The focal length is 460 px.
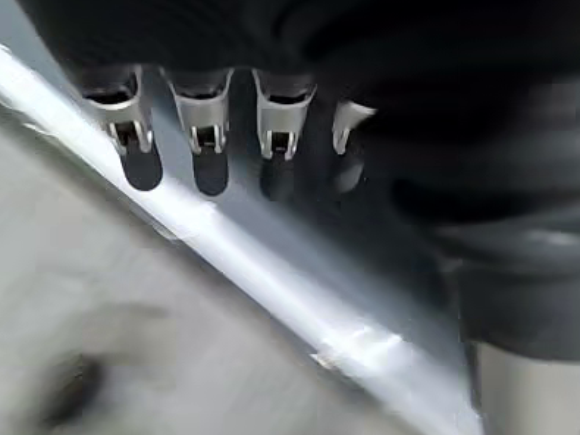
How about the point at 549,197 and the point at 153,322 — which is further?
the point at 153,322

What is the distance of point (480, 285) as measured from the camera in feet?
0.29

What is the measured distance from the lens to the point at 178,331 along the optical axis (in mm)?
618

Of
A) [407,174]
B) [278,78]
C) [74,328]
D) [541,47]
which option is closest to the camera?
[541,47]

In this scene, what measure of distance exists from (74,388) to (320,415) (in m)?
0.35

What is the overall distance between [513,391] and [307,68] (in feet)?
0.27

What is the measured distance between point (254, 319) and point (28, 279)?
304 mm

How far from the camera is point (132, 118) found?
0.14m

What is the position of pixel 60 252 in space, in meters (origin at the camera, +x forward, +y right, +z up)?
(0.589, -0.299, -0.045)

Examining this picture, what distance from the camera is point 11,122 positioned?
61.4cm

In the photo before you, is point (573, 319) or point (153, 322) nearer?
point (573, 319)

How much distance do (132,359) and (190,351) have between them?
0.250 ft

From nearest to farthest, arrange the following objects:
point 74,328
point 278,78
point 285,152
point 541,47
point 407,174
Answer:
point 541,47, point 407,174, point 278,78, point 285,152, point 74,328

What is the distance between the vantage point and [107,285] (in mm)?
600

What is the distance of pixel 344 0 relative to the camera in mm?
65

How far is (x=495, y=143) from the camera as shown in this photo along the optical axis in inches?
2.67

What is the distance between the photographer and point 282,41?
3.02 inches

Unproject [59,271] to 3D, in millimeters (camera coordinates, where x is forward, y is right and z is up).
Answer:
(582, -298, -69)

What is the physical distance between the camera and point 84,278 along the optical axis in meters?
0.59

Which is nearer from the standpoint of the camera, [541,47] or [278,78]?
[541,47]

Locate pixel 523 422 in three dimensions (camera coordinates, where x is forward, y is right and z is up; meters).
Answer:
(0.103, 0.054, -0.047)

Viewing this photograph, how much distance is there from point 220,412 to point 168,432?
0.07 m
